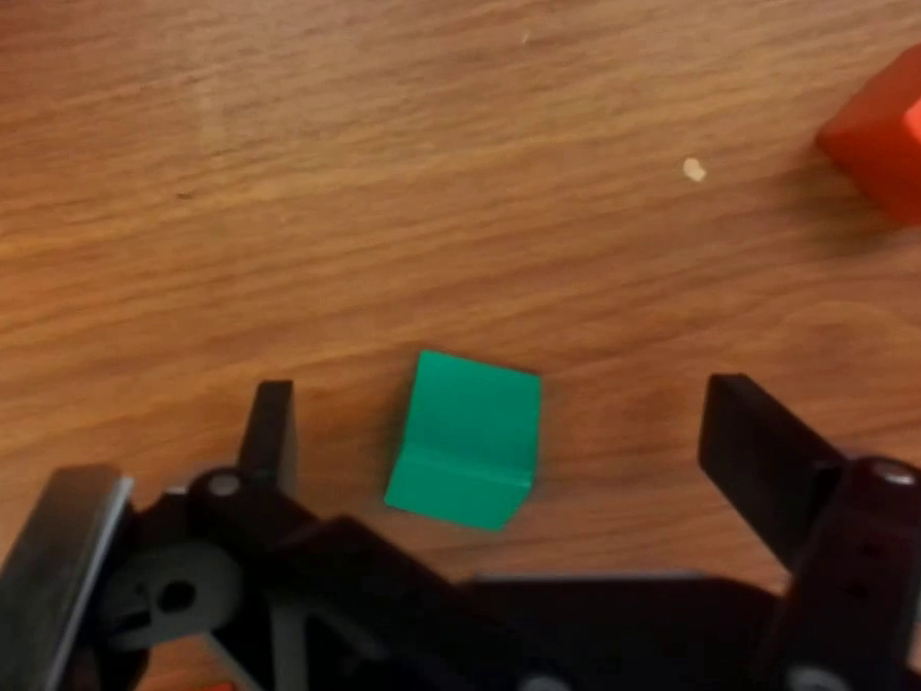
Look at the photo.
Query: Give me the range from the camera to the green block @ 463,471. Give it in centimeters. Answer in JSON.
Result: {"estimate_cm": 15.8}
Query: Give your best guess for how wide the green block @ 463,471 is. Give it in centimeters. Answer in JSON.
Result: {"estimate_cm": 2.8}
